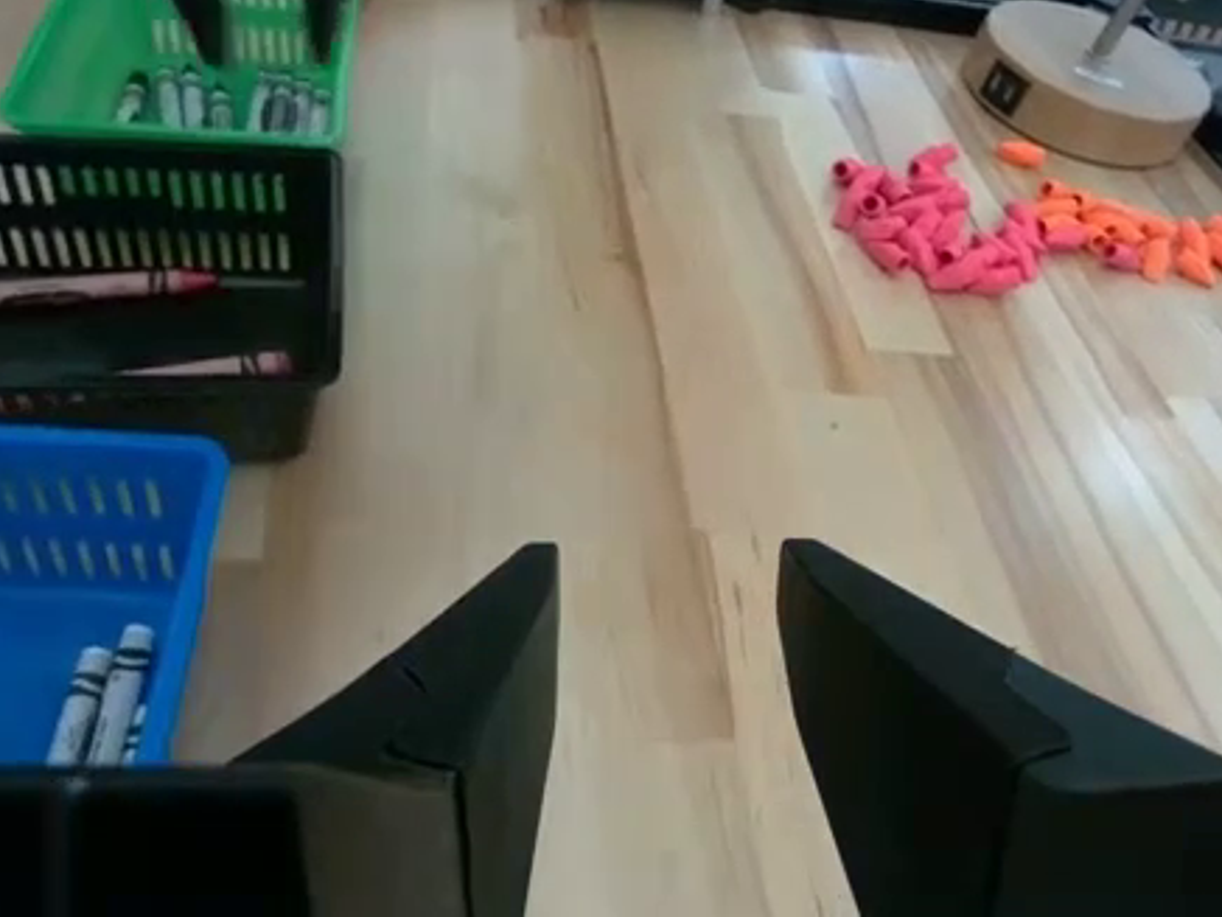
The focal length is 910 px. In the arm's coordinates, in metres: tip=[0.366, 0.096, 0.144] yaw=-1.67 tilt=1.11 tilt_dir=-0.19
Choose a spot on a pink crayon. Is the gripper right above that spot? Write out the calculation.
Pink crayon: at (54, 290)
Going straight down, the gripper lands at: (533, 913)
Error right in the picture ≈ -0.177 m
Error up in the picture ≈ 0.183 m
Picture right, in the arm's axes = (cos(yaw), sin(yaw)) = (cos(-1.67), sin(-1.67)) = (-0.099, -0.995)
Picture up, in the arm's axes = (-sin(yaw), cos(yaw)) = (0.995, -0.099)
Move = error right × picture right + error up × picture up = -0.177 × (-0.099, -0.995) + 0.183 × (0.995, -0.099) = (0.200, 0.158) m
Target = tip + move = (0.366, 0.096) + (0.200, 0.158) = (0.566, 0.254) m
Distance to move = √(0.200² + 0.158²) = 0.255 m
Lined up (within 0.02 m)? 0.255 ≥ 0.02, so no
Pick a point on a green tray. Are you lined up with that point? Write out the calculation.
Green tray: at (110, 35)
Going straight down, the gripper lands at: (533, 913)
Error right in the picture ≈ -0.202 m
Error up in the picture ≈ 0.324 m
Picture right, in the arm's axes = (cos(yaw), sin(yaw)) = (cos(-1.67), sin(-1.67)) = (-0.099, -0.995)
Picture up, in the arm's axes = (-sin(yaw), cos(yaw)) = (0.995, -0.099)
Move = error right × picture right + error up × picture up = -0.202 × (-0.099, -0.995) + 0.324 × (0.995, -0.099) = (0.342, 0.169) m
Target = tip + move = (0.366, 0.096) + (0.342, 0.169) = (0.708, 0.265) m
Distance to move = √(0.342² + 0.169²) = 0.381 m
Lined up (within 0.02 m)? 0.381 ≥ 0.02, so no
